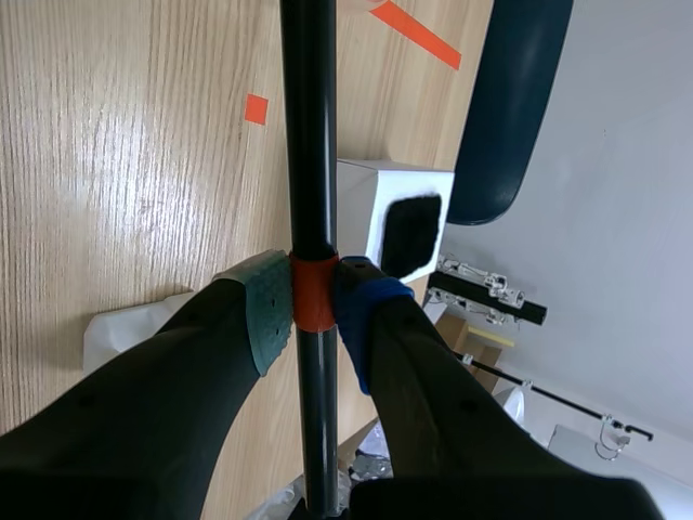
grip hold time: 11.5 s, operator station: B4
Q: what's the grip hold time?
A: The grip hold time is 11.5 s.
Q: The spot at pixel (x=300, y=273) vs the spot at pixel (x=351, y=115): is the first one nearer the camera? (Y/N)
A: Y
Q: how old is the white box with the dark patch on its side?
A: Can't tell its age from a photo.
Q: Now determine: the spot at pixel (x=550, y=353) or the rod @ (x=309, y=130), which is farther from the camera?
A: The spot at pixel (x=550, y=353)
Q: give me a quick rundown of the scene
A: A gripper with one green and one blue fingertip pad is holding a black rod with an orange-red band over a light wood-grain surface. There's a white box with a dark patch and some orange tape on the surface. Off to the right there's a dark rounded panel and some black bars with metal fittings against a pale grey background.
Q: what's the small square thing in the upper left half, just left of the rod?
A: a piece of orange tape or paper
